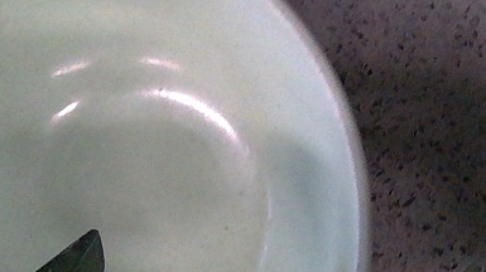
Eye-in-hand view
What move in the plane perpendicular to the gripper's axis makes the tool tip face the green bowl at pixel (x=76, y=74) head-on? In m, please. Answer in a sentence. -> You'd go 0.064 metres left and 0.008 metres up.
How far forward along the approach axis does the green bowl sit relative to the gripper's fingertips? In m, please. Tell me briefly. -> Close to 0.066 metres.
